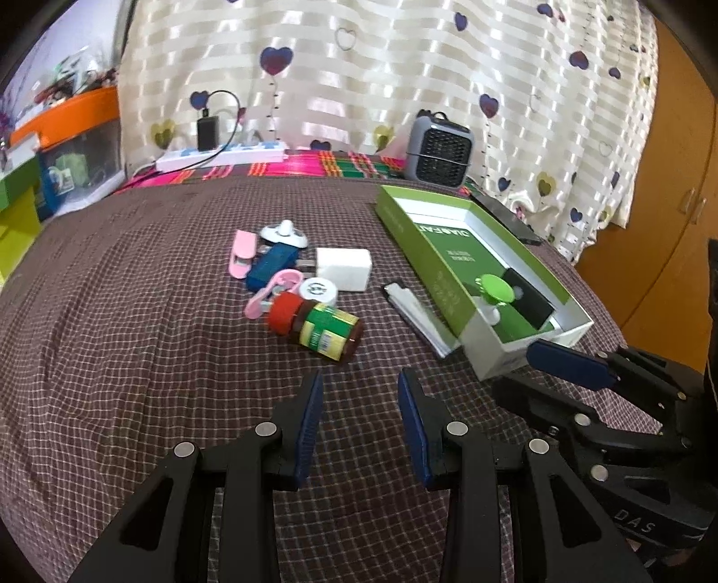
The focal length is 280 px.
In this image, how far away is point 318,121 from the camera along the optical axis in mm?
475

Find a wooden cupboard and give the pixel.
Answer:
(664, 189)

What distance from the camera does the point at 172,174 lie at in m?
0.363

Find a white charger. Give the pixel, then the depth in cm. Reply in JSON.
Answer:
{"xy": [343, 269], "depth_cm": 19.8}

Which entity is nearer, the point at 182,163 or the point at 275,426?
the point at 275,426

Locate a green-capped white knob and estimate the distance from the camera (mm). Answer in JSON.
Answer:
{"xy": [494, 292], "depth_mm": 198}

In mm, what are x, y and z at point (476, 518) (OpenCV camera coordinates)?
(26, 48, 44)

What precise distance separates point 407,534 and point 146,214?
399mm

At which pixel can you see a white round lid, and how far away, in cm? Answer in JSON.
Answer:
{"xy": [319, 290], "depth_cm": 18.7}

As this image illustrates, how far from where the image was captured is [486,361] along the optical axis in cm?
16.6

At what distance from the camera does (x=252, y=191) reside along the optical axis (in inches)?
12.91

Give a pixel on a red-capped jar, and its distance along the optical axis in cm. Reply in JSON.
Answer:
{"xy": [321, 330], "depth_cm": 15.2}

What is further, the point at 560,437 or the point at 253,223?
the point at 253,223

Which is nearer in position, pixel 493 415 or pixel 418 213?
pixel 493 415

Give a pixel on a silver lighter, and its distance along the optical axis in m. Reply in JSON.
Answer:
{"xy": [420, 314], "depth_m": 0.200}

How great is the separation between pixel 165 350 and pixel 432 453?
6.55 inches

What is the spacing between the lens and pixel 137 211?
26.0 cm

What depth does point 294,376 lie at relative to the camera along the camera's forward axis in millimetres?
156

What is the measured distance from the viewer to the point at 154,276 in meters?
0.190

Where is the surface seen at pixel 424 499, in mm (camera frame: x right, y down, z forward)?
(34, 100, 114)

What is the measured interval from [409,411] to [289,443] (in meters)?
0.042

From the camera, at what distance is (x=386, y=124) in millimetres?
504

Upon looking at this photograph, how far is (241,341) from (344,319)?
7.0 cm
